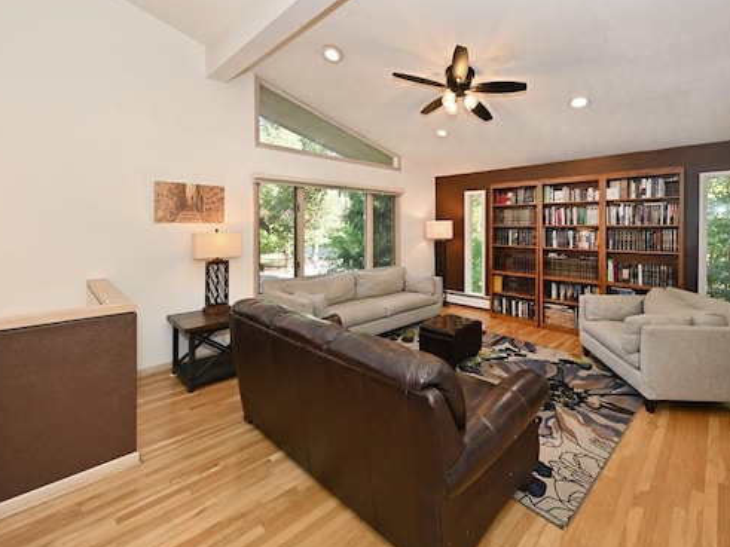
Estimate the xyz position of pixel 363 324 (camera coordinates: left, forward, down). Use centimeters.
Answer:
(-2, 430, 59)

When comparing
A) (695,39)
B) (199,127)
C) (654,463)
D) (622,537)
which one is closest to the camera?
(622,537)

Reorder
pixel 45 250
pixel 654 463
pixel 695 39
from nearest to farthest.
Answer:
pixel 654 463
pixel 695 39
pixel 45 250

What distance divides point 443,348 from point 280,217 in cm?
257

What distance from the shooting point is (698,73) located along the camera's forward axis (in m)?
2.74

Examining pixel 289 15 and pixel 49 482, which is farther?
pixel 289 15

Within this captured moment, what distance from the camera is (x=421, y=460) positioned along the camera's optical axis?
132cm

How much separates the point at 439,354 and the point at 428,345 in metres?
0.16

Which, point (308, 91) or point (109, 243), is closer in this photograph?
point (109, 243)

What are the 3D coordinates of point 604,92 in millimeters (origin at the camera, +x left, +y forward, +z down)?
(-2230, 3262, -1672)

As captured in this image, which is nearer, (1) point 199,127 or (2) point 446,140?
(1) point 199,127

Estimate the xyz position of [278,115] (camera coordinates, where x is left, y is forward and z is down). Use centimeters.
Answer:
(99, 470, -190)

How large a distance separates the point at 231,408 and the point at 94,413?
0.96m

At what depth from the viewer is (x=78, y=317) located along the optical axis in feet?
7.03

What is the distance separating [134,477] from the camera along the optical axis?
2253 millimetres

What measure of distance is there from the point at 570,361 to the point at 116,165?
4.62 m

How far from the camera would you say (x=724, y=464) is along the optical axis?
1929mm

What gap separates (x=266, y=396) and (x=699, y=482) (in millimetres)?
2471

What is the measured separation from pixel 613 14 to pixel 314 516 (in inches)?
139

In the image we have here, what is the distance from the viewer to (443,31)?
295 cm

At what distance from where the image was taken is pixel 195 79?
13.0ft

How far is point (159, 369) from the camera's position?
3906 mm

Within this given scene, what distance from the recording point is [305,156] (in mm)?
4853
